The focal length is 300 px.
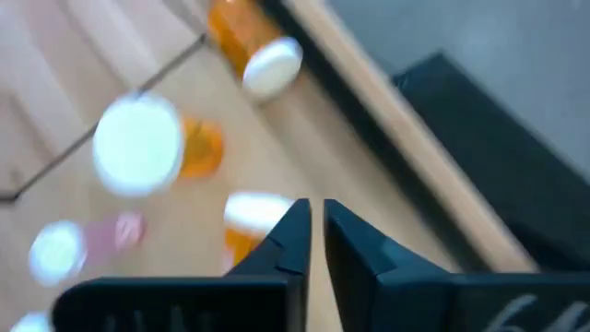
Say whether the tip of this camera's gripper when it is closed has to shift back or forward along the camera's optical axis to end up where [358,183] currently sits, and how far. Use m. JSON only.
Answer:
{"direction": "forward", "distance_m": 0.122}

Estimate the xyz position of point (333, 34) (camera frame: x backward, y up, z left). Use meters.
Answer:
(-0.231, 0.102, -0.030)

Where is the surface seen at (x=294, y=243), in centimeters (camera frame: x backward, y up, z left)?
(-7.2, -1.8, 0.0)

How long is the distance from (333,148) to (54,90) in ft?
0.87

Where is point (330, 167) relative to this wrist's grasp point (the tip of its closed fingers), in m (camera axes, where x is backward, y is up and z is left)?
(-0.126, 0.019, -0.017)

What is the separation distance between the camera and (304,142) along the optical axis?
0.783 ft

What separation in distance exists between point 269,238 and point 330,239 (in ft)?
0.08

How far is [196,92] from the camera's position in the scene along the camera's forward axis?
257 mm

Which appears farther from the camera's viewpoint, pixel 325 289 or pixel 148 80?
pixel 148 80

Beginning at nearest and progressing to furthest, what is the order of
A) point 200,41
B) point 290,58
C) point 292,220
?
1. point 292,220
2. point 290,58
3. point 200,41

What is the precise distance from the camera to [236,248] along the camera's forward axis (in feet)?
0.69

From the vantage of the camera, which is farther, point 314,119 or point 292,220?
point 314,119

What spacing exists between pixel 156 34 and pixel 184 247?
18.8cm

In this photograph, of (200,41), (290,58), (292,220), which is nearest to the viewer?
(292,220)

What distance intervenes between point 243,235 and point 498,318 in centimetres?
18.1

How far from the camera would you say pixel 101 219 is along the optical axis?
271mm

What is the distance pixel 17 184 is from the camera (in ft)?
0.94

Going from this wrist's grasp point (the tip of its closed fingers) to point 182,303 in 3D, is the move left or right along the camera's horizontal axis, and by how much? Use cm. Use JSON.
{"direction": "left", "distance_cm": 2.4}

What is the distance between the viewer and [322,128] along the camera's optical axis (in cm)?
23.7

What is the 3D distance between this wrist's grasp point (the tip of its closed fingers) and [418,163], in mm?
131

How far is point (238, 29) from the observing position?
23.5 cm

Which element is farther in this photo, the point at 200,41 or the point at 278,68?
the point at 200,41

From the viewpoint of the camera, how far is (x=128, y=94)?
0.27 meters

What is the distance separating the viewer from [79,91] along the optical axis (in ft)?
0.91

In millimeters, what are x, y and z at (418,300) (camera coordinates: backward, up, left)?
(-45, -20, -18)

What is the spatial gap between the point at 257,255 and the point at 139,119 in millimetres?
112

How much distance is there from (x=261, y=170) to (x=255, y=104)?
5.4cm
